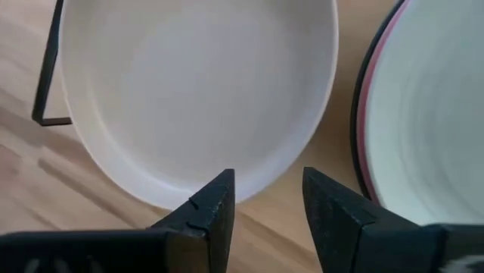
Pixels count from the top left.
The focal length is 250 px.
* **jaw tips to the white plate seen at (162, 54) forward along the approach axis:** 91 millimeters.
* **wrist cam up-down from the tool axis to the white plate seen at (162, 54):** 50 millimeters up.
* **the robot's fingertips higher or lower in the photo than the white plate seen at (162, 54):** Lower.
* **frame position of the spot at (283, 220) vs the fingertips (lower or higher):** Lower.
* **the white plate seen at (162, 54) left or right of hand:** Left.
